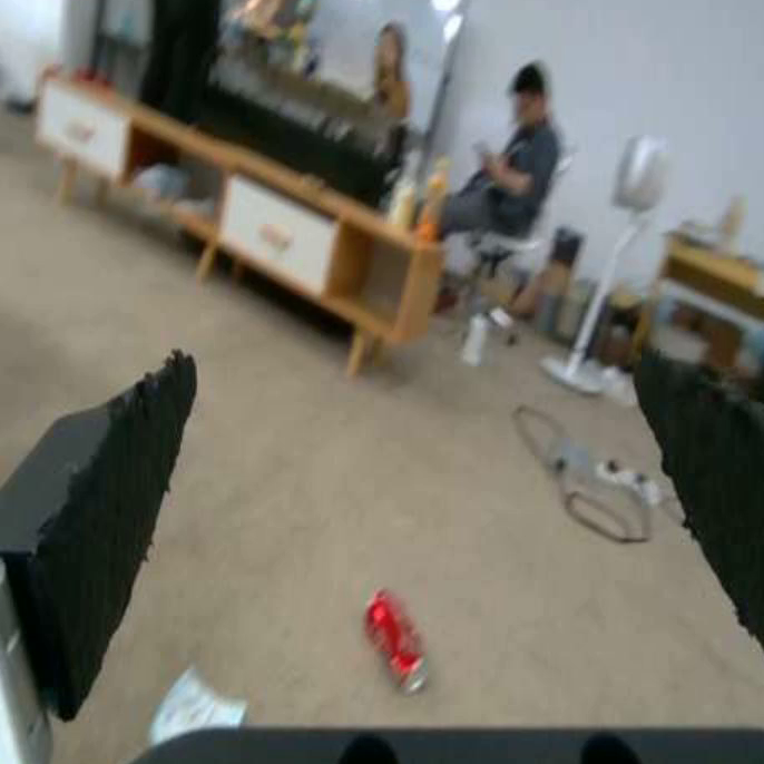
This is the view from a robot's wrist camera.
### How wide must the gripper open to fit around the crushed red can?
Approximately 6.2 cm.

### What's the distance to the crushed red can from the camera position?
Approximately 83.3 cm.

